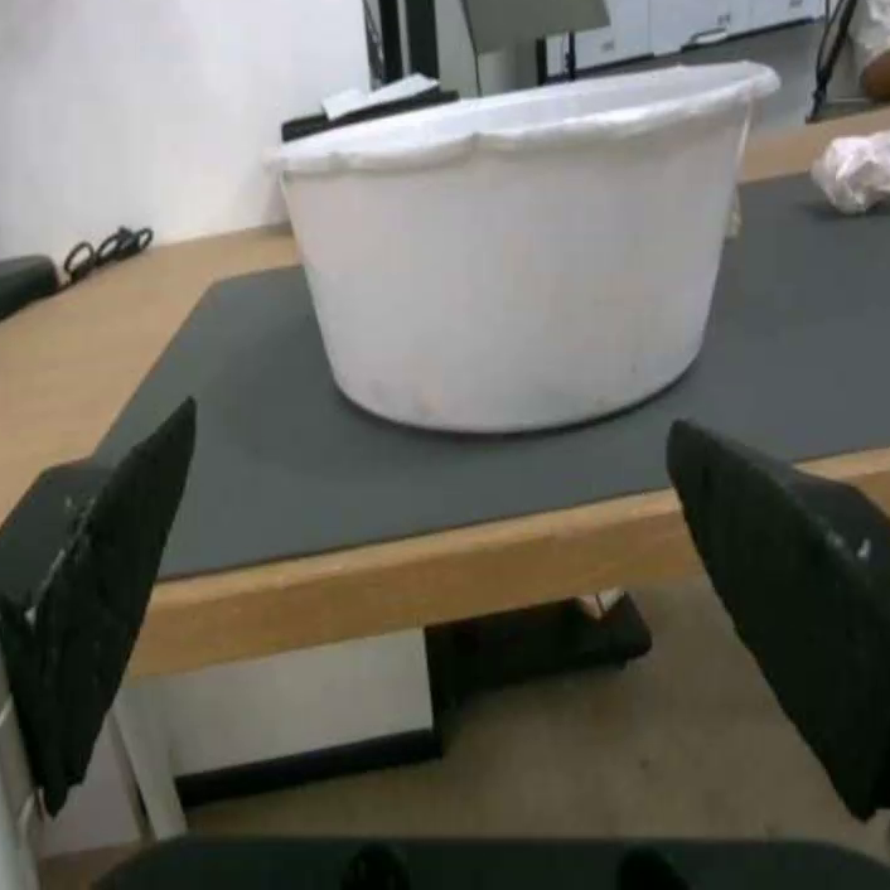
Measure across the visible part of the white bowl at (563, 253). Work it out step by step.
Real span: about 17.9 cm
Edges: (311, 295), (727, 227)
Span in the image = sqrt((727 - 311)^2 + (295 - 227)^2) = 422 px
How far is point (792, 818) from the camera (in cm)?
94.8
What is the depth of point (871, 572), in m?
0.079
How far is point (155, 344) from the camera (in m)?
0.462
